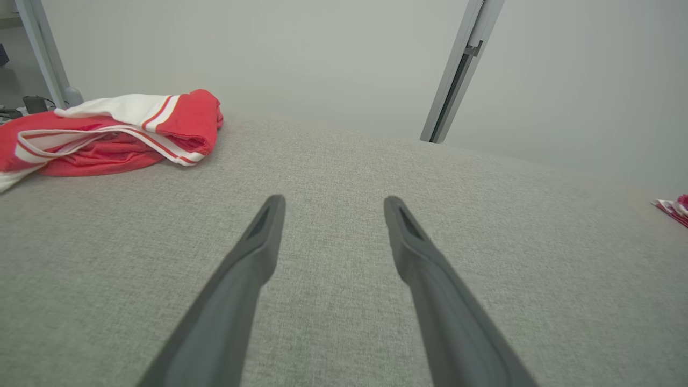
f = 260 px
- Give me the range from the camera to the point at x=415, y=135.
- 28.0 in
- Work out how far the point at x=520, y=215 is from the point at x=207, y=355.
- 12.2 in
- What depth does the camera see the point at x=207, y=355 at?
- 2.2 in
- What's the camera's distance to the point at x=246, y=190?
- 9.7 in
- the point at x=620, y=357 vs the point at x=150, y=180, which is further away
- the point at x=150, y=180
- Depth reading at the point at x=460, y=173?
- 13.1 in
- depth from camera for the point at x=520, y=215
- 10.9 in
